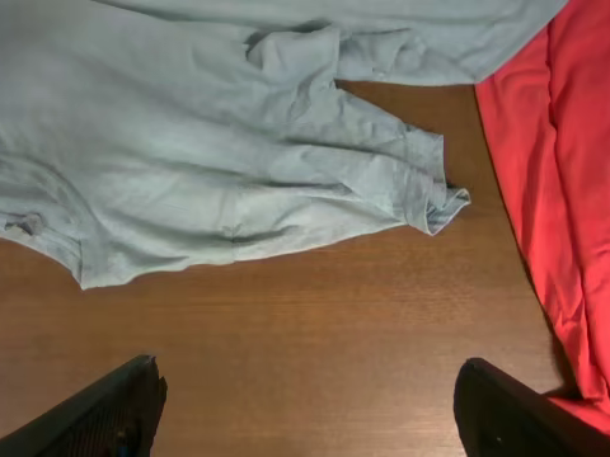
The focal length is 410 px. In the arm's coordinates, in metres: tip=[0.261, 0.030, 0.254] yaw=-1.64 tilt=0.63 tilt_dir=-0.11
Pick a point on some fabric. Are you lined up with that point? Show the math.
Fabric: pixel (597, 103)
Spot straight below the gripper: (298, 328)
Error right in the image ≈ 0.276 m
Error up in the image ≈ 0.208 m
Image right, in the arm's axes = (cos(yaw), sin(yaw)) = (cos(-1.64), sin(-1.64)) = (-0.069, -0.998)
Image up, in the arm's axes = (-sin(yaw), cos(yaw)) = (0.998, -0.069)
Move = error right × image right + error up × image up = 0.276 × (-0.069, -0.998) + 0.208 × (0.998, -0.069) = (0.189, -0.290) m
Target = tip + move = (0.261, 0.030) + (0.189, -0.290) = (0.450, -0.260) m
Length of the move = √(0.189² + (-0.290)²) = 0.346 m
Lined up (within 0.02 m)? 0.346 ≥ 0.02, so no
